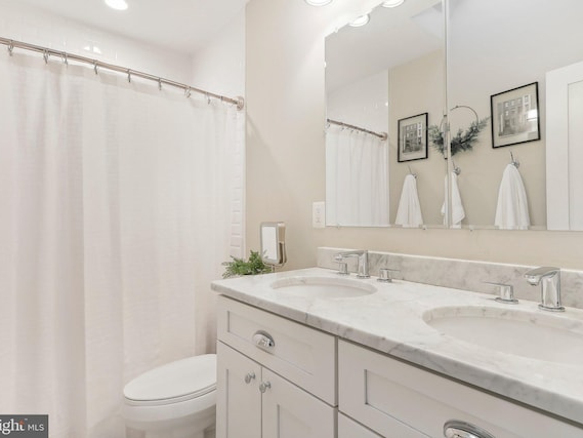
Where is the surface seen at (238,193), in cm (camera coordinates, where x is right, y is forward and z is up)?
(-34, 205, 17)

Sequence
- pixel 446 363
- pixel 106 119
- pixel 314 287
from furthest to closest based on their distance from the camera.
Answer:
pixel 106 119
pixel 314 287
pixel 446 363

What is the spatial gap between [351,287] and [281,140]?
37.1 inches

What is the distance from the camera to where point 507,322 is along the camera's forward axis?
750mm

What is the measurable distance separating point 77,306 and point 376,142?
1.54 m

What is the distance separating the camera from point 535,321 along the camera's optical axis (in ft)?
2.33

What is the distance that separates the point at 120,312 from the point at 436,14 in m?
1.87

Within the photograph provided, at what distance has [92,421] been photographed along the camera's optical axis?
4.96 feet

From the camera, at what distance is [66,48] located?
2.05 metres

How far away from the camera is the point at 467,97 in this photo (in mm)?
1016

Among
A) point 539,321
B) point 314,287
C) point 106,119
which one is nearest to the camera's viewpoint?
point 539,321

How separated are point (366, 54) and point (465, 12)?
40cm

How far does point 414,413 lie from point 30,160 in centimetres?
172

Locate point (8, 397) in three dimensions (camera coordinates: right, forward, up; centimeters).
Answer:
(-119, 138, -75)

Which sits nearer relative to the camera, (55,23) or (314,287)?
(314,287)

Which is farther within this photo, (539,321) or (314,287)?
(314,287)

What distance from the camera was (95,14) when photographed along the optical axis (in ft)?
6.69

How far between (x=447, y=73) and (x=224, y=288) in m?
1.07

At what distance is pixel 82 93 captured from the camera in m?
1.51

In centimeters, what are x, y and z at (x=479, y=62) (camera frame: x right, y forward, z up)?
(61, 99, 51)

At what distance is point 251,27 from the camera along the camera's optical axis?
77.4 inches

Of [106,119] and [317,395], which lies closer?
[317,395]

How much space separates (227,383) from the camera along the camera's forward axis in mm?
1070
